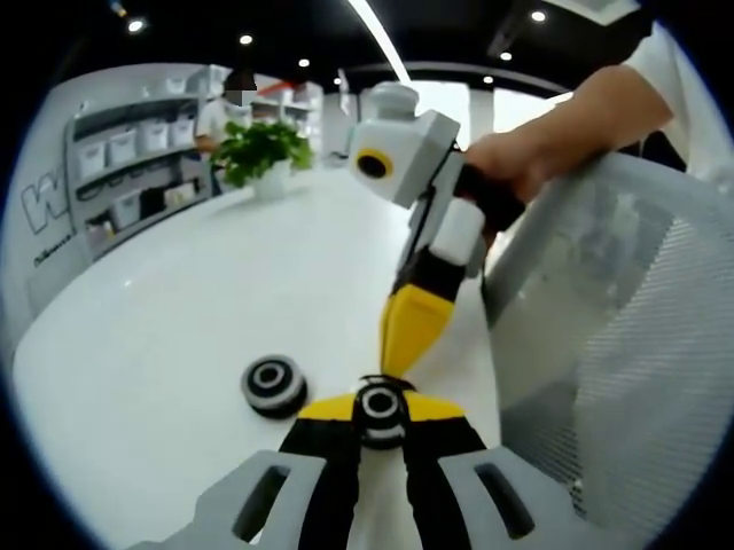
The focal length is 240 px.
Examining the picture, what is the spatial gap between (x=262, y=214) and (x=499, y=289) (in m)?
0.574

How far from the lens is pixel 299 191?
822 millimetres

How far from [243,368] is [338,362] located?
77 mm

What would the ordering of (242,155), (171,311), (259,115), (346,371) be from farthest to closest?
(259,115) > (242,155) > (171,311) > (346,371)

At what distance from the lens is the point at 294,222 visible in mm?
475

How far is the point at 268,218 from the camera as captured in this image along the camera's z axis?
53.0cm

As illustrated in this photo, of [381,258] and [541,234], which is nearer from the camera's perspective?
[541,234]

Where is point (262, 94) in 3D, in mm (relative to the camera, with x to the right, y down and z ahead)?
(-1634, -2720, 2479)

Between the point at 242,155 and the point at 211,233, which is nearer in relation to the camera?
the point at 211,233

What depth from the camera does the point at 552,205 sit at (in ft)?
0.618

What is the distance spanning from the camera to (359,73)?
377.1cm

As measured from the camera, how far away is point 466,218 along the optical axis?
11.1 centimetres

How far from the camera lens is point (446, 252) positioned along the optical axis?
0.113 meters

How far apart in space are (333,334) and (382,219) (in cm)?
31.5

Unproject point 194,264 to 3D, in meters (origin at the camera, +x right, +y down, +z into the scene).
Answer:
(-0.310, -0.029, 0.335)

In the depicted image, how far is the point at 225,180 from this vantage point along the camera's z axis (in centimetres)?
65.6

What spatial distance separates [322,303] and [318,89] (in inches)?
201.65

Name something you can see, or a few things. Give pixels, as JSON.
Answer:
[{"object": "mesh chair", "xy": [608, 343]}]
